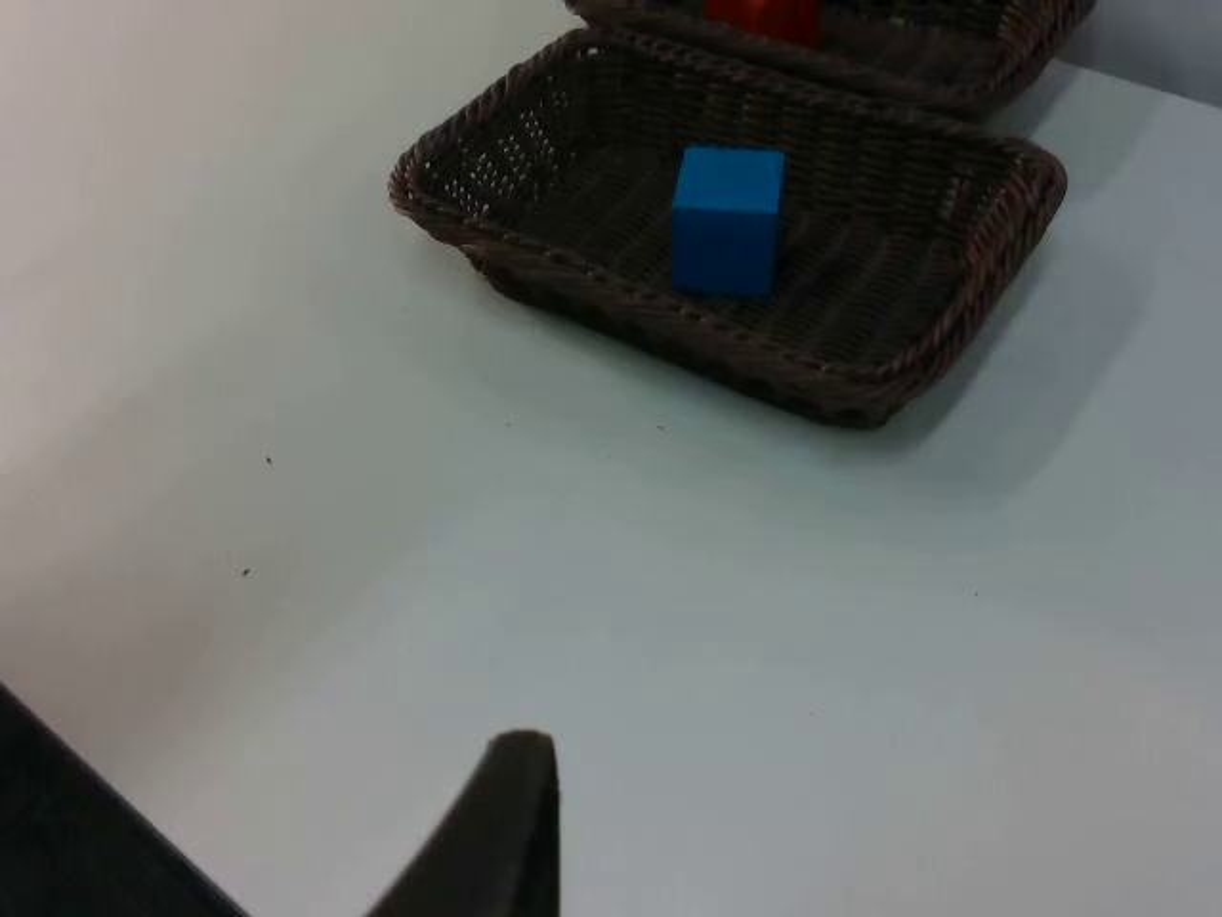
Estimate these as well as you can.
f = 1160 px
With only a small cloth at hand, which would be harder to cover completely, the wicker basket located at 913,211 or the blue cube located at 728,195?
[1] the wicker basket
[2] the blue cube
=> [1] the wicker basket
If a report wrongly lists one of the blue cube located at 728,195 or the wicker basket located at 913,211 as the smaller, which one does it list?
[1] the blue cube
[2] the wicker basket
=> [2] the wicker basket
